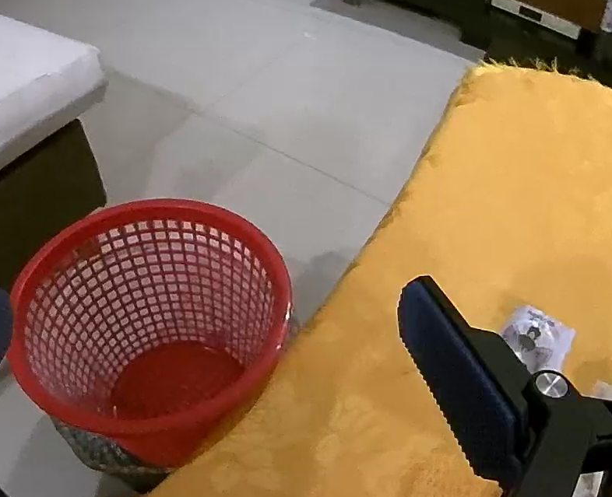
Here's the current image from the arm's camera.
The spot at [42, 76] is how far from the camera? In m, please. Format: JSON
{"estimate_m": 0.474}
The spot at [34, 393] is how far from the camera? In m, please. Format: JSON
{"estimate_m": 0.261}
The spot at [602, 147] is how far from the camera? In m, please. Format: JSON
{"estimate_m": 0.463}
